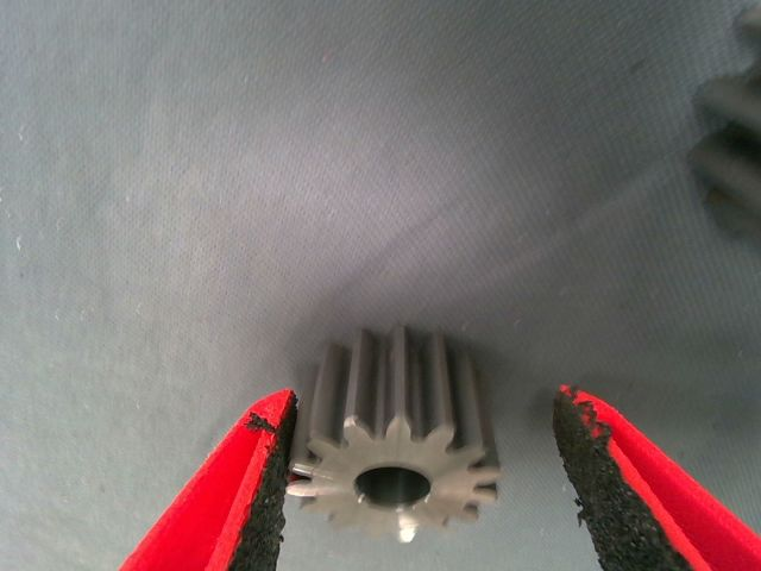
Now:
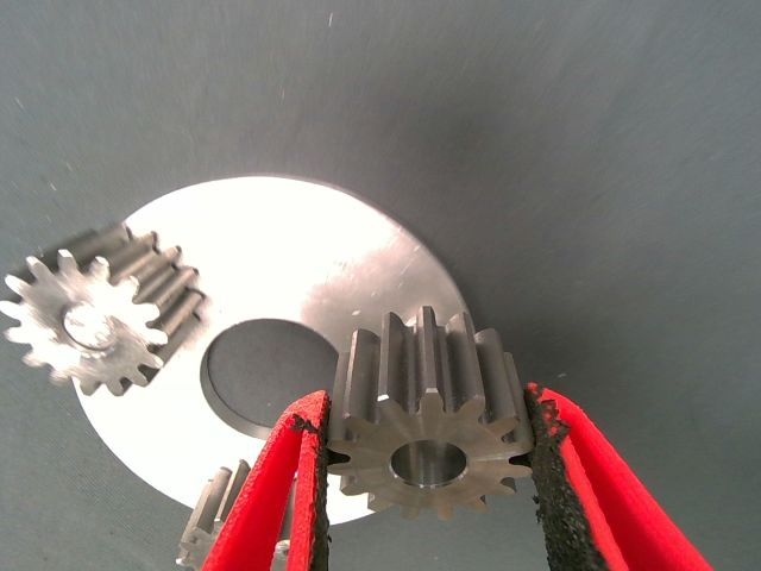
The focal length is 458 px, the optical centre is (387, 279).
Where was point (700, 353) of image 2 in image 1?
out of view
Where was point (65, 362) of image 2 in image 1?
out of view
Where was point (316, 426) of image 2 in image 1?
on the gripper
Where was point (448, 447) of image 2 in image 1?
on the gripper
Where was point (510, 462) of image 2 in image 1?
on the gripper
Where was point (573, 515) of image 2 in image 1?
on the gripper
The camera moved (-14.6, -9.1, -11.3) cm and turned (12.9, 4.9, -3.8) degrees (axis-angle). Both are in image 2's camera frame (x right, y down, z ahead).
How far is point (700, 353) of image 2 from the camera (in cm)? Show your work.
Same point in image 1: out of view, so can't triangulate
Depth by eye ≈ 16.3 cm
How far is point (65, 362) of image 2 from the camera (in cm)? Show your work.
Same point in image 1: out of view, so can't triangulate
Depth by eye ≈ 11.9 cm
